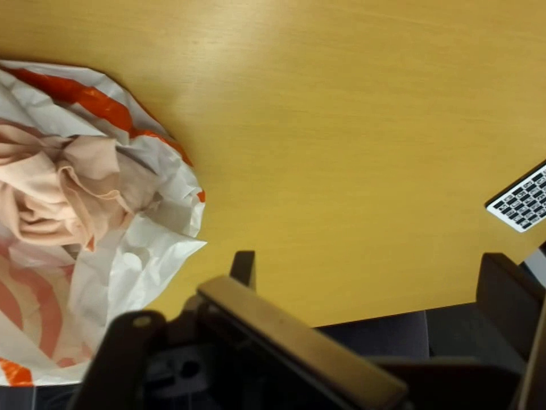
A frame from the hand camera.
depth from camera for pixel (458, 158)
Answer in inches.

24.7 in.

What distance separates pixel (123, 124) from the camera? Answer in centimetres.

40.3 cm.

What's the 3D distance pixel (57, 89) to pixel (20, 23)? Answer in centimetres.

5.9 cm.

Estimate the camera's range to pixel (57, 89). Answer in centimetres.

39.0 cm.

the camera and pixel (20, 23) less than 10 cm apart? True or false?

False.

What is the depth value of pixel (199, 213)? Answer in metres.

0.497 m.

